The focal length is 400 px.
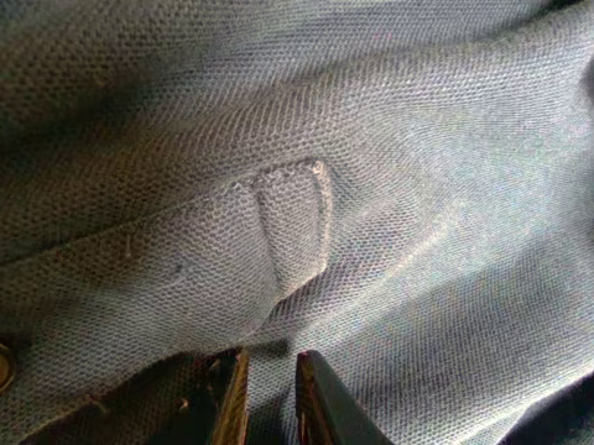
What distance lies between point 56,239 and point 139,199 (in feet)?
0.048

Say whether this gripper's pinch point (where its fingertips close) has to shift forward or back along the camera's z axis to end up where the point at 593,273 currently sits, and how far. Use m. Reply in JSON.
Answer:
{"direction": "forward", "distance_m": 0.027}

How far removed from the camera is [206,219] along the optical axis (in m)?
0.070

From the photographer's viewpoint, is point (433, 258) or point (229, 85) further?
point (433, 258)

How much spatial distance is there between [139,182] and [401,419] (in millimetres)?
85

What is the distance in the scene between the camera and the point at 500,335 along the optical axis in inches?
4.47

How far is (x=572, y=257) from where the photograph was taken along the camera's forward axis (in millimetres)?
123

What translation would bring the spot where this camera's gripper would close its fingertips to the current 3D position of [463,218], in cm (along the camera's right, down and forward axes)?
(5.0, -3.5, 1.4)

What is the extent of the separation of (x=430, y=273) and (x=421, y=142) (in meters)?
0.037

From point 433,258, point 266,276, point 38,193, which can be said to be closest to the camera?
point 38,193

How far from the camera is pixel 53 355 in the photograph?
68mm

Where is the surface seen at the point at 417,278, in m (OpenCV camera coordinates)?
(0.032, 0.015, 0.109)

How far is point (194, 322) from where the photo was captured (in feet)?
0.249

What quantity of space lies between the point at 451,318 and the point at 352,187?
0.054 meters

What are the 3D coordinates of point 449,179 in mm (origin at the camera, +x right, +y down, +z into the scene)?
(38, -11, 103)

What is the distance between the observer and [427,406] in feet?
0.340

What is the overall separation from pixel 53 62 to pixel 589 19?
12.2cm

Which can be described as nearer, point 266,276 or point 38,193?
point 38,193

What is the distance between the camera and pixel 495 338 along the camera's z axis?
113mm

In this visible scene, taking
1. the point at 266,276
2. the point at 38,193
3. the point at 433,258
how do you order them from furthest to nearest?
the point at 433,258
the point at 266,276
the point at 38,193

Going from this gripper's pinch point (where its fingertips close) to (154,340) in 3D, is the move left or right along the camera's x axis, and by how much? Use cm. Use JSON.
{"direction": "left", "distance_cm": 2.1}

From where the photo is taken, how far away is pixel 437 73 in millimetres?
90

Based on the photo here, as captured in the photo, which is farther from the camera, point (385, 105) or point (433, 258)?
point (433, 258)

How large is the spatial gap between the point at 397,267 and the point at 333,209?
0.089 ft

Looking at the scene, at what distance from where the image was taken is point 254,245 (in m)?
0.077

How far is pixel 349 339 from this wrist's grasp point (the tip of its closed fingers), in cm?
2.2

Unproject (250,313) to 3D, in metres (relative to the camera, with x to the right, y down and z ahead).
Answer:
(-0.010, 0.019, 0.082)
